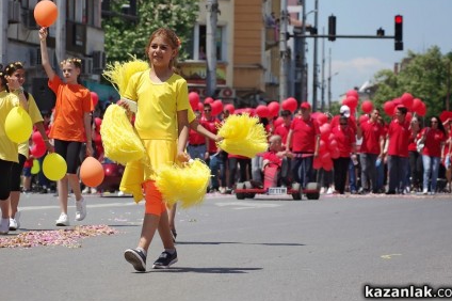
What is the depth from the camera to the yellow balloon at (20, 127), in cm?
1436.7
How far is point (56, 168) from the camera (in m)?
15.844
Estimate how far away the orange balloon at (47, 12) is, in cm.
1486.7
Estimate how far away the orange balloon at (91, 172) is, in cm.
1373.4
